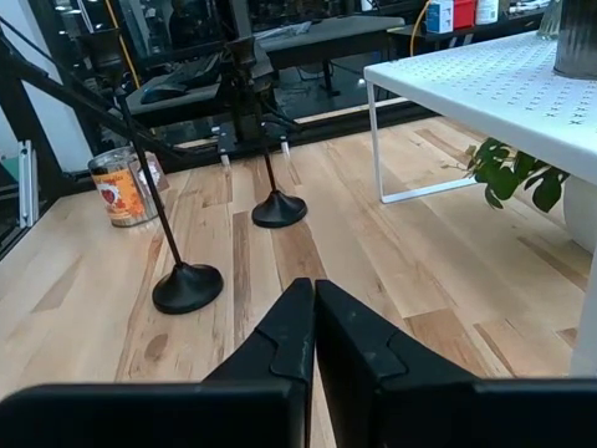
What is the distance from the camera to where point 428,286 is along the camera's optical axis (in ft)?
1.146

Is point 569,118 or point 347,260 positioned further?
point 347,260

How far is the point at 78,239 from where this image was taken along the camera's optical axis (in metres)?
0.535

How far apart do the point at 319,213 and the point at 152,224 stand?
0.755 ft

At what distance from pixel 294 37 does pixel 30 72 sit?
0.833 meters

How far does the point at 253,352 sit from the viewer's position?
0.214 feet

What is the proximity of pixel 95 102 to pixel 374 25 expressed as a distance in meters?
0.913

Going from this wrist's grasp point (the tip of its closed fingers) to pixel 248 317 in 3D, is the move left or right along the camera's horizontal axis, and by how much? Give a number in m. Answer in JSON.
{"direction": "left", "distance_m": 0.049}

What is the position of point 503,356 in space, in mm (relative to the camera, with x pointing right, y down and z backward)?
(138, 90, -278)

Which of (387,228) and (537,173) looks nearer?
(537,173)

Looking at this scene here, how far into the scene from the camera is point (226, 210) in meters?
0.540

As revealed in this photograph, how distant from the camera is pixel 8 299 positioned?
1.417 feet

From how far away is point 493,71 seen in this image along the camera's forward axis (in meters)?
0.311

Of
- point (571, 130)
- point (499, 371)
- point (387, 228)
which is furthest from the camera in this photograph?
point (387, 228)

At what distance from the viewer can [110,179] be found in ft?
1.713

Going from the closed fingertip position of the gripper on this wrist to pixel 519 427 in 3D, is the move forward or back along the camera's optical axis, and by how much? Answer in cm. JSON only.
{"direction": "back", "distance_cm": 7.3}

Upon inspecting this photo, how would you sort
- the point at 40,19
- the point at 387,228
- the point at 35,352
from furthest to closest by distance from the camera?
1. the point at 40,19
2. the point at 387,228
3. the point at 35,352

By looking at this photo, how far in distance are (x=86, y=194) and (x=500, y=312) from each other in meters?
0.654

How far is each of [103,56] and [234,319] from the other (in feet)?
0.757

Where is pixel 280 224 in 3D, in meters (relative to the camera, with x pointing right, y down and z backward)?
(-0.022, 0.001, -0.480)

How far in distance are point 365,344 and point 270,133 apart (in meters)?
0.675

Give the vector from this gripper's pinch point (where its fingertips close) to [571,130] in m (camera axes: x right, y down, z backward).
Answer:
(0.121, -0.062, -0.082)

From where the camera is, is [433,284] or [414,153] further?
[414,153]

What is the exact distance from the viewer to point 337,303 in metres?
0.088

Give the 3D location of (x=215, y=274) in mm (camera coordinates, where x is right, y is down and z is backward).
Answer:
(-83, 50, -398)

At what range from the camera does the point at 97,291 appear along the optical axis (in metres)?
0.421

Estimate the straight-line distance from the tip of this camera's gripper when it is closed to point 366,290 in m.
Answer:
0.257
